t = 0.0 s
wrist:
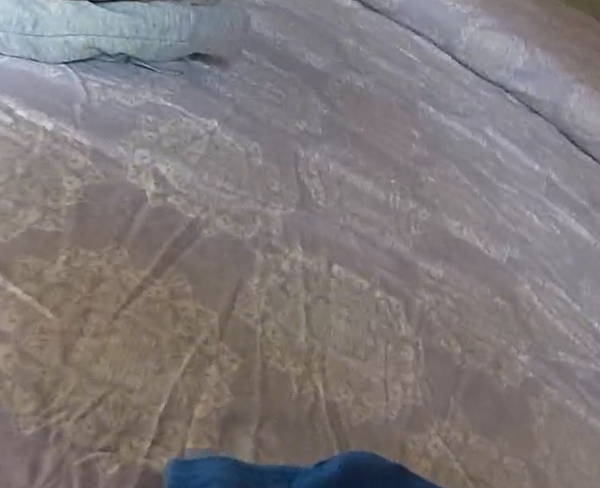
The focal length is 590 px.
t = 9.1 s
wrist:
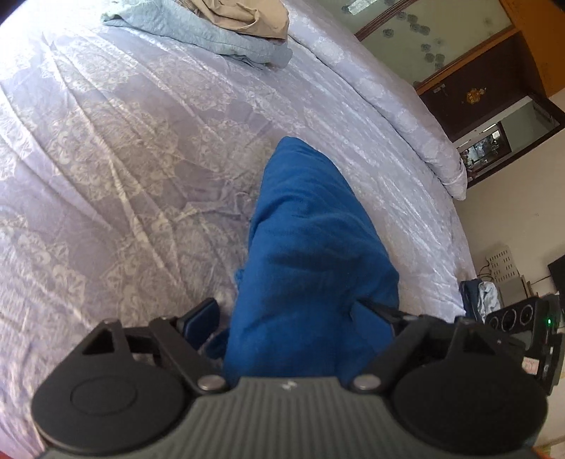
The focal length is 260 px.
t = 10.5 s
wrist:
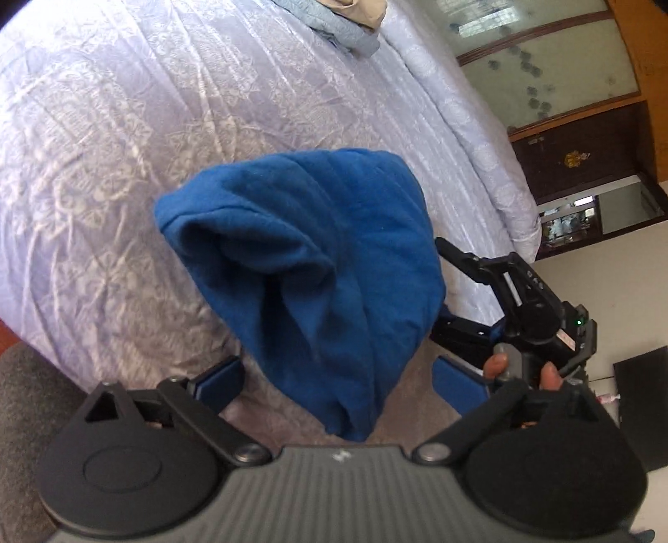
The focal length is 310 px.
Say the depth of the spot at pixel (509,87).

~151.3 centimeters

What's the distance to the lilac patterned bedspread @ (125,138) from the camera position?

~11.5 centimeters

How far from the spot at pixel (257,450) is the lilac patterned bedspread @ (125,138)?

~15.2 centimeters

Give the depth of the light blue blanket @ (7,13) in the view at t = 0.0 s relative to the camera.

~28.9 centimeters

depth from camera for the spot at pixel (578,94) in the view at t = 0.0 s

~77.7 centimeters

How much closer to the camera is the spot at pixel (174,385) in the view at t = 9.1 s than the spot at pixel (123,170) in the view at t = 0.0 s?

22.3 centimeters

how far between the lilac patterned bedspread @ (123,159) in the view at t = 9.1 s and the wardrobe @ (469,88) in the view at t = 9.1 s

~265.2 centimeters

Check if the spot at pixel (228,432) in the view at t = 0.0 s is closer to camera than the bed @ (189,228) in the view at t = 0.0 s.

yes

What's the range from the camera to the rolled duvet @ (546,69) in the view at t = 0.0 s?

~76.2 centimeters

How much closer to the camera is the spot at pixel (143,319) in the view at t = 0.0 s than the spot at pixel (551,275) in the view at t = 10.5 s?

159.2 centimeters

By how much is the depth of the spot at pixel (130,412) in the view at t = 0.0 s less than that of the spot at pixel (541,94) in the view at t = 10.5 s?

127.6 centimeters

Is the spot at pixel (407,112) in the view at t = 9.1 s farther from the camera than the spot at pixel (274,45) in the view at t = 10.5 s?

yes

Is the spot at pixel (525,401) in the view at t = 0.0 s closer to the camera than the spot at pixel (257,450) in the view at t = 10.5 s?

no

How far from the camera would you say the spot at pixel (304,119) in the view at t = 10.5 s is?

~24.6 centimeters

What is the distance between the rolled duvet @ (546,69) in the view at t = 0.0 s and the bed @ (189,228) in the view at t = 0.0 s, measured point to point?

~67.4 centimeters

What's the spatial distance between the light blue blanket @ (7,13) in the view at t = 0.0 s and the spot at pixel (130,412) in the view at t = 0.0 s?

~23.9 centimeters

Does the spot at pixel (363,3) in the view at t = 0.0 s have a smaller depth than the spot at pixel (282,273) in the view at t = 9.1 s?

no

